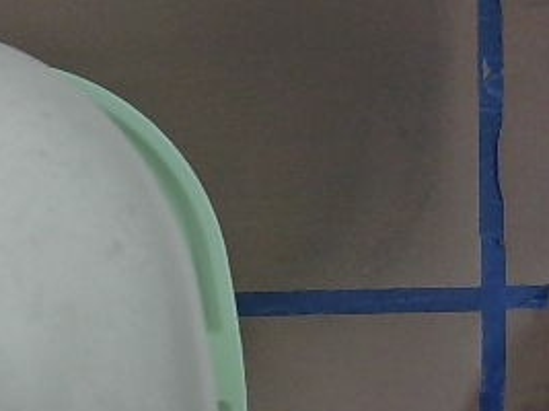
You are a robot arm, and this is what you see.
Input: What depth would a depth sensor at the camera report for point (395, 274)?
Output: Approximately 0.405 m.
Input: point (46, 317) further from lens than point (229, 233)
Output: Nope.
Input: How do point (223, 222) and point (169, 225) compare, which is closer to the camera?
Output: It looks like point (169, 225) is nearer.
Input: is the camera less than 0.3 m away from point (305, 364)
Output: Nope.
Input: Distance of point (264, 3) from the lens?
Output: Maybe 0.392 m.
